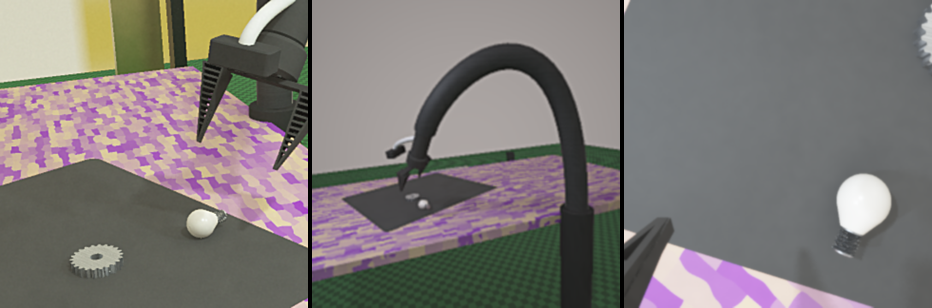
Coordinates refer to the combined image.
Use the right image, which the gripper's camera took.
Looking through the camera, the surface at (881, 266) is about 0.201 m away.
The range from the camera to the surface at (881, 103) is 0.202 m.
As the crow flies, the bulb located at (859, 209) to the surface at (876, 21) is 0.120 m.
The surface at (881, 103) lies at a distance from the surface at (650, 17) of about 0.144 m.
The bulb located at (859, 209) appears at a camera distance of 0.171 m.
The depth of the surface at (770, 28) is 0.196 m.
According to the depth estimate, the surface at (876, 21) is 0.202 m from the camera.
